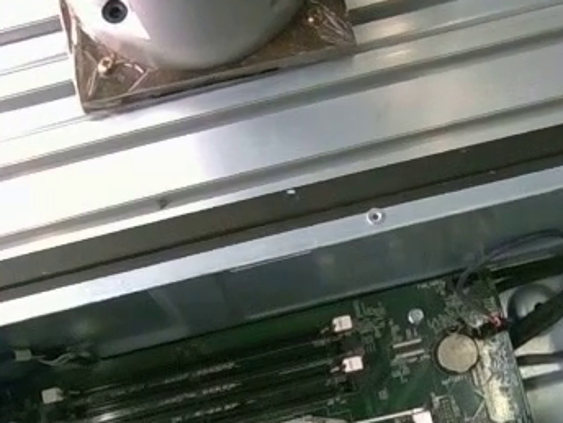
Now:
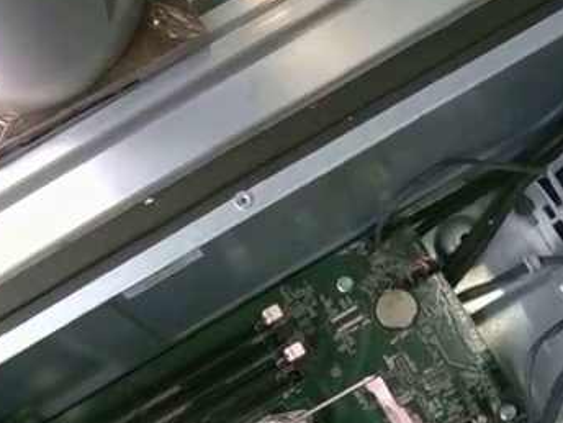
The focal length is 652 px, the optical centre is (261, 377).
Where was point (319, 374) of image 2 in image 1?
[368, 392]
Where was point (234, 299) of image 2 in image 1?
[311, 298]
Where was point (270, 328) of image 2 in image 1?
[336, 336]
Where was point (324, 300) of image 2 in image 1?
[392, 325]
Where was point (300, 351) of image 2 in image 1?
[358, 365]
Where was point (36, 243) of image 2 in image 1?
[139, 192]
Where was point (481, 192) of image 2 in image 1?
out of view
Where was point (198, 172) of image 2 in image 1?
[343, 180]
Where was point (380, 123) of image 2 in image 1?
[519, 184]
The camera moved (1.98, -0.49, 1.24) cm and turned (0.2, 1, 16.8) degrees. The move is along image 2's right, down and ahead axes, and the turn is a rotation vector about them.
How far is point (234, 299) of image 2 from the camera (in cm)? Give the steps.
Same point in image 1: (311, 298)
Lens distortion: small
Without the rotation = (311, 298) rotated by (-0.2, -1, -16.8) degrees = (275, 291)
Parallax in x = 275 - 234 = 41 px
Pixels from centre = 275 - 261 = 14 px
Depth = (focal length * move right - pixels from centre * move ahead) / parallax = (652 * 1.98 - 14 * 1.24) / 41 = (1290.96 - 17.36) / 41 = 1273.6 / 41 = 31.1 cm
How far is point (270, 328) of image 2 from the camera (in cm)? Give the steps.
Same point in image 1: (336, 336)
Lens distortion: small
Without the rotation = (336, 336) rotated by (-0.2, -1, -16.8) degrees = (310, 320)
Parallax in x = 310 - 270 = 40 px
Pixels from centre = 310 - 261 = 49 px
Depth = (focal length * move right - pixels from centre * move ahead) / parallax = (652 * 1.98 - 49 * 1.24) / 40 = (1290.96 - 60.76) / 40 = 1230.2 / 40 = 30.8 cm
